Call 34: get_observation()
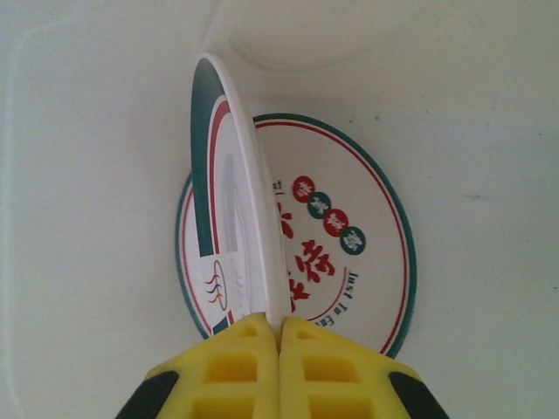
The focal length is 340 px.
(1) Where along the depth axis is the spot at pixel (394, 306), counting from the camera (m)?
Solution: 0.183 m.
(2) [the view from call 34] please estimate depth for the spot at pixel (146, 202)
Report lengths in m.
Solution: 0.239 m.
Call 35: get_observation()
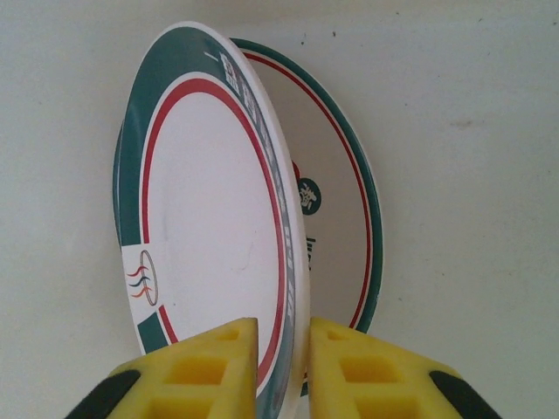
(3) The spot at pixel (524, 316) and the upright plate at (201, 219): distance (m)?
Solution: 0.146 m.
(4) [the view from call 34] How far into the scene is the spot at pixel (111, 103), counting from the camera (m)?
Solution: 0.207 m.
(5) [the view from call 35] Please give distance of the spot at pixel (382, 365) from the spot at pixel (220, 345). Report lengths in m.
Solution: 0.035 m.
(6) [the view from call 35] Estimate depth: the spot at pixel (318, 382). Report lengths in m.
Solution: 0.068 m.
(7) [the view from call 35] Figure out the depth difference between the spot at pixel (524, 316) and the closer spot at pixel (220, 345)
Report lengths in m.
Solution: 0.048 m.
